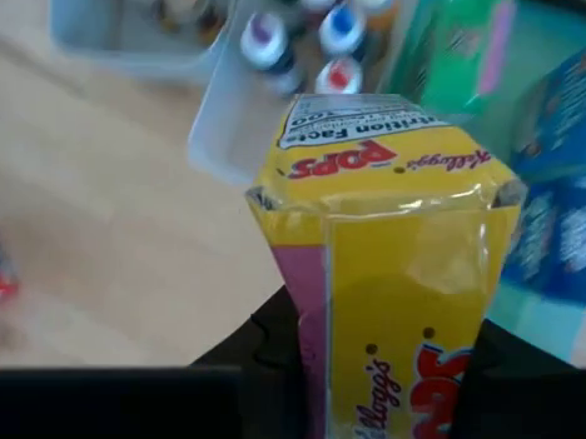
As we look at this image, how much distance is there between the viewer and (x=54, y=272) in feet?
1.373

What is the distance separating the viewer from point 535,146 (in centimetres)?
28.5

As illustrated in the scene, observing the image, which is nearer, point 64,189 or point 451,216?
point 451,216

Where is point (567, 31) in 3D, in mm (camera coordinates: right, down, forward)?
(233, -159, 327)

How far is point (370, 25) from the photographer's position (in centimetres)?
28.7

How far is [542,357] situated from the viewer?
5.9 centimetres

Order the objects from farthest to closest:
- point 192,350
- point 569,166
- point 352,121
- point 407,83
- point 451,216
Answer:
point 192,350, point 407,83, point 569,166, point 352,121, point 451,216

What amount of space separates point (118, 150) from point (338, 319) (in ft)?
1.294

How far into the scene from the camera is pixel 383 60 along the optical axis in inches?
12.85

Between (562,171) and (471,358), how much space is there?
0.735 ft

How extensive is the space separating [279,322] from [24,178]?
0.444 m

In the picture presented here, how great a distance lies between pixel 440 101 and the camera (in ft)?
0.774

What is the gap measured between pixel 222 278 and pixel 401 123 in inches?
12.83

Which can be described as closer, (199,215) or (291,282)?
(291,282)

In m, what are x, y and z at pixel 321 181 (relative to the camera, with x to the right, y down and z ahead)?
(0.004, -0.006, 0.063)

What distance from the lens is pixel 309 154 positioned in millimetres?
72

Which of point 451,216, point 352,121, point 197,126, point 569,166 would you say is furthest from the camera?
point 197,126

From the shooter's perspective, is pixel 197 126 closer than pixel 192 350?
Yes

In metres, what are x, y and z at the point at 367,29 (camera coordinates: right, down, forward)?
(0.053, -0.135, 0.285)

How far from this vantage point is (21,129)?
0.423 meters

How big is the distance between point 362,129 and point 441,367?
4.6 centimetres

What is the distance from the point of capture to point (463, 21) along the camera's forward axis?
227mm

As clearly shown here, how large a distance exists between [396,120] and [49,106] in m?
0.435
